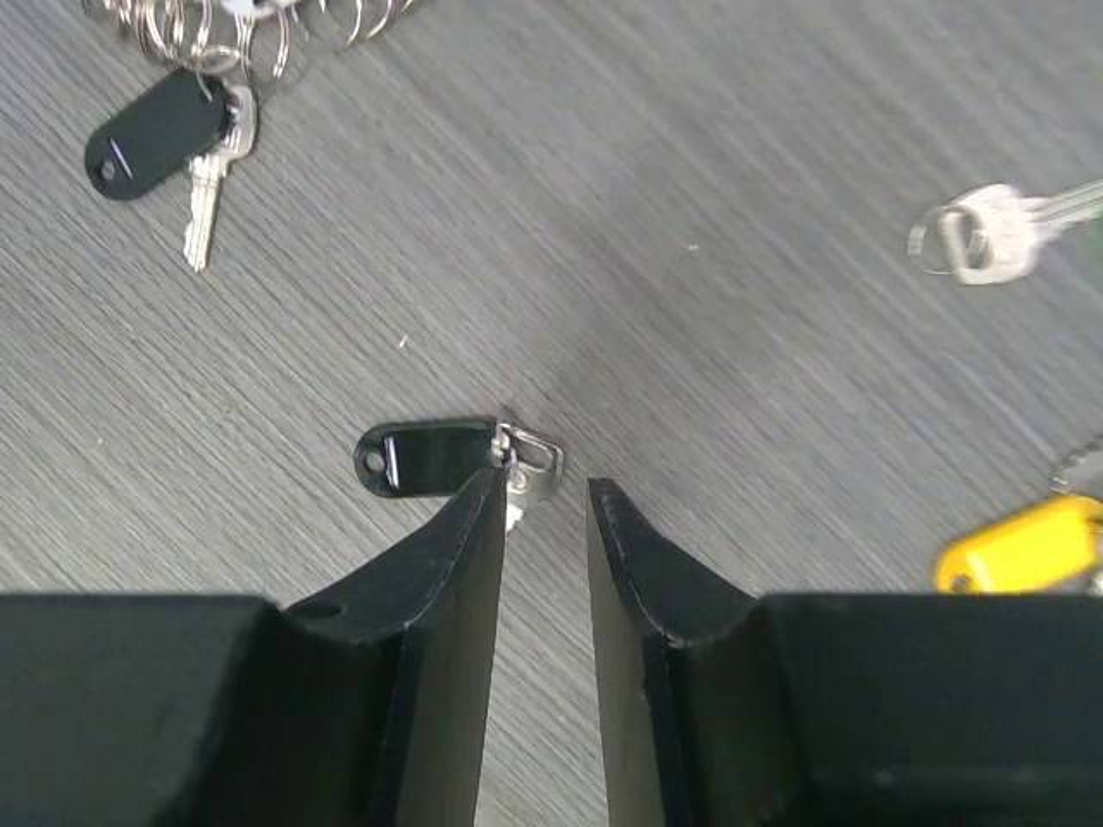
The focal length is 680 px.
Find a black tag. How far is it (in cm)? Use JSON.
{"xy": [181, 116], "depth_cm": 18.5}
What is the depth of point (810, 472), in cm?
18.8
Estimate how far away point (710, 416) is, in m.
0.19
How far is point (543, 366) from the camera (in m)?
0.19
